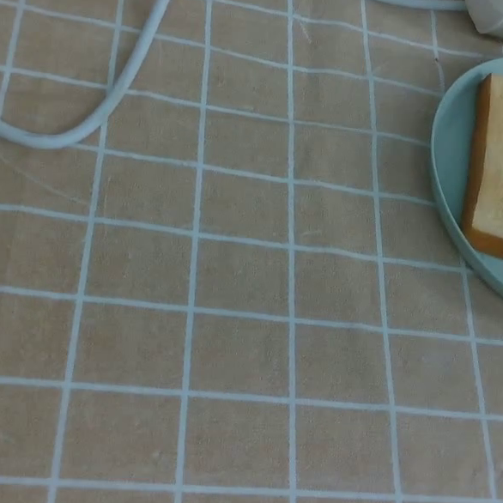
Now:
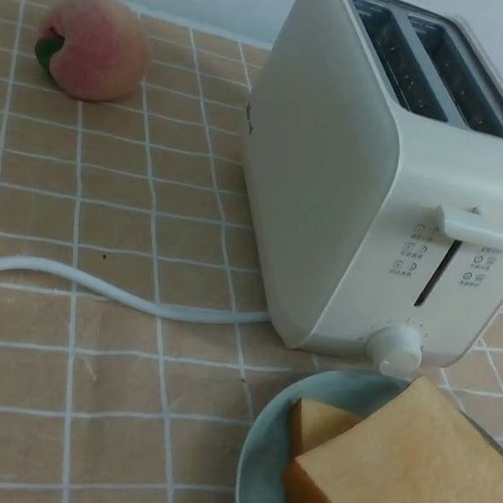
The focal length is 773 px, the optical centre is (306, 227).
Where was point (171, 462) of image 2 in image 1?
[374, 115]
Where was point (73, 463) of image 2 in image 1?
[295, 105]
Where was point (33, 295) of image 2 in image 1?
out of view
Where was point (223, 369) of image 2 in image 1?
[420, 46]
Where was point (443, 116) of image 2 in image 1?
out of view
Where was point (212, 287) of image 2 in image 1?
out of view
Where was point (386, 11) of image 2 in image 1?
out of view
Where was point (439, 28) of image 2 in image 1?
out of view
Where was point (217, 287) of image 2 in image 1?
out of view
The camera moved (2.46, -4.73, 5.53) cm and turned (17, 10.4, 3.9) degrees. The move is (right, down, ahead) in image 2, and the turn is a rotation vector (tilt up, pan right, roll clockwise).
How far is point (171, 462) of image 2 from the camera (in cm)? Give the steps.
Same point in image 1: (374, 115)
Lens distortion: small
Without the rotation = (374, 115) rotated by (-17, -10.4, -3.9) degrees = (232, 347)
Disparity in y = 347 - 462 = -115 px
Pixels from centre = 347 - 227 = 120 px
Depth = (focal length * move down - pixels from centre * move ahead) / disparity = (773 * (-4.73) - 120 * 5.53) / (-115) = (-3656.29 - 663.6) / (-115) = -4319.89 / (-115) = 37.6 cm
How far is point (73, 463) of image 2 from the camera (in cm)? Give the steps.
Same point in image 1: (295, 105)
Lens distortion: small
Without the rotation = (295, 105) rotated by (-17, -10.4, -3.9) degrees = (151, 342)
Disparity in y = 342 - 463 = -121 px
Pixels from centre = 342 - 227 = 115 px
Depth = (focal length * move down - pixels from centre * move ahead) / disparity = (773 * (-4.73) - 115 * 5.53) / (-121) = (-3656.29 - 635.95) / (-121) = -4292.24 / (-121) = 35.5 cm
